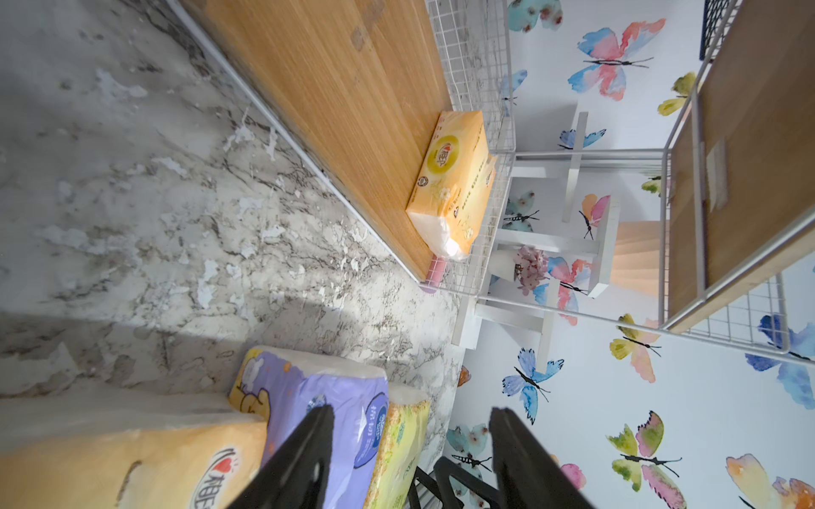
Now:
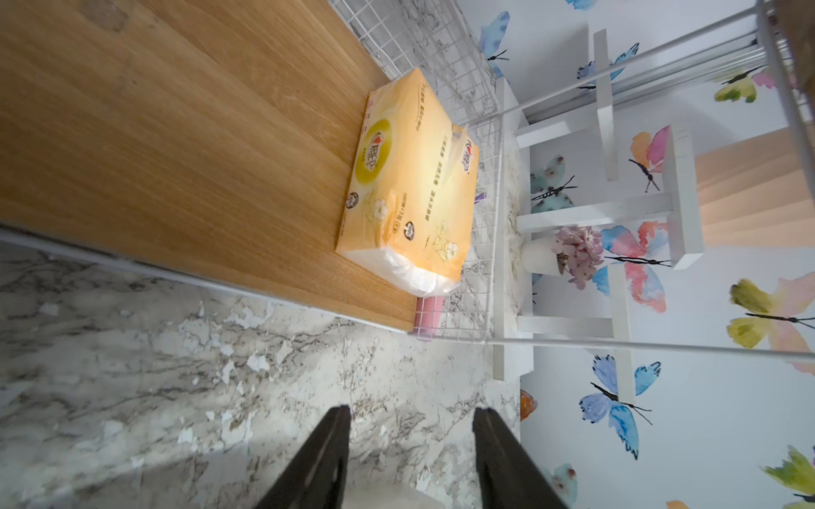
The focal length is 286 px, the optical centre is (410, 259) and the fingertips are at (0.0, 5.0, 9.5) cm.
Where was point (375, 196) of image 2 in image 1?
[442, 184]
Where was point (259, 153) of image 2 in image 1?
[390, 136]
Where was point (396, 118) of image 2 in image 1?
[463, 139]
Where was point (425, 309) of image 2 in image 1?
[436, 269]
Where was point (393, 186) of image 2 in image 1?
[456, 182]
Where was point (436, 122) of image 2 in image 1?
[482, 149]
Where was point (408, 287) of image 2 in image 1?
[441, 248]
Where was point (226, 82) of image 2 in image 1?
[387, 89]
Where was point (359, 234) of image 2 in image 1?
[426, 204]
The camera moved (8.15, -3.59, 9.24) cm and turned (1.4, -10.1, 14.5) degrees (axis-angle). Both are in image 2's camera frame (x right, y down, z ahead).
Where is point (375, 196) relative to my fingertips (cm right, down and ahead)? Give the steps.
In image 1: (442, 184)
Lens distortion: small
Corrected for the turn = (442, 184) rotated by (-1.4, 10.1, -14.5) degrees = (474, 177)
Parallax in x = 474 - 375 = 99 px
Pixels from centre = 474 - 410 = 64 px
Depth = (focal length · move right - pixels from centre · move ahead) / parallax = (286 · 8.15 - 64 · 9.24) / 99 = (2330.9 - 591.36) / 99 = 1739.54 / 99 = 17.6 cm
Right of the camera ≈ -2.2 cm
Down from the camera ≈ -3.6 cm
Offset = (right, down, depth) - fingertips = (-2.2, -3.6, 17.6) - (0.0, 5.0, 9.5) = (-2.2, -8.6, 8.1) cm
Between the fingers? no
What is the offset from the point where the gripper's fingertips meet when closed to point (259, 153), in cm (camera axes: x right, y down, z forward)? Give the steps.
In image 1: (390, 136)
Lens distortion: small
Corrected for the turn = (390, 136) rotated by (-1.4, 10.1, -14.5) degrees = (411, 147)
Parallax in x = 411 - 259 = 152 px
Pixels from centre = 411 - 410 = 1 px
Depth = (focal length · move right - pixels from centre · move ahead) / parallax = (286 · 8.15 - 1 · 9.24) / 152 = (2330.9 - 9.24) / 152 = 2321.66 / 152 = 15.3 cm
Right of the camera ≈ -8.1 cm
Down from the camera ≈ -5.3 cm
Offset = (right, down, depth) - fingertips = (-8.1, -5.3, 15.3) - (0.0, 5.0, 9.5) = (-8.1, -10.3, 5.8) cm
Between the fingers? no
